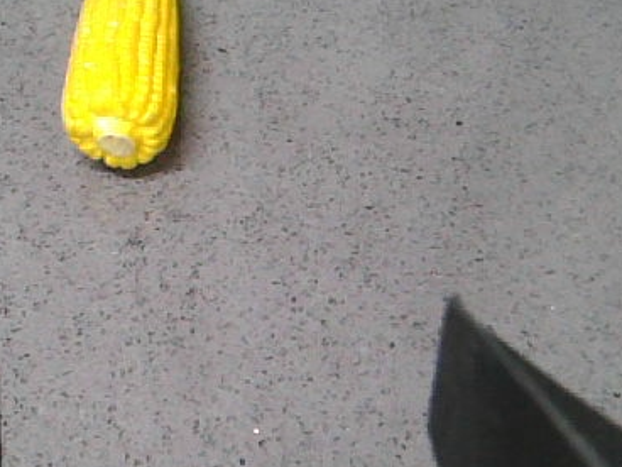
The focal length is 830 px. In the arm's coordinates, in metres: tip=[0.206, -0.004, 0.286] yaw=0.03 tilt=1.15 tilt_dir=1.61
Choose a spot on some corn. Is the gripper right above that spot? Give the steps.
Corn: pixel (119, 104)
Where the gripper would land: below the picture
Gap right in the picture ≈ -0.041 m
Gap up in the picture ≈ 0.212 m
Picture right, in the arm's axes = (cos(yaw), sin(yaw)) = (cos(0.03), sin(0.03)) = (1.000, 0.030)
Picture up, in the arm's axes = (-sin(yaw), cos(yaw)) = (-0.030, 1.000)
Move = gap right × picture right + gap up × picture up = -0.041 × (1.000, 0.030) + 0.212 × (-0.030, 1.000) = (-0.047, 0.211) m
Goal = tip + move = (0.206, -0.004) + (-0.047, 0.211) = (0.159, 0.207) m
Length of the move = √((-0.047)² + 0.211²) = 0.216 m
Lined up (within 0.02 m)? 0.216 ≥ 0.02, so no
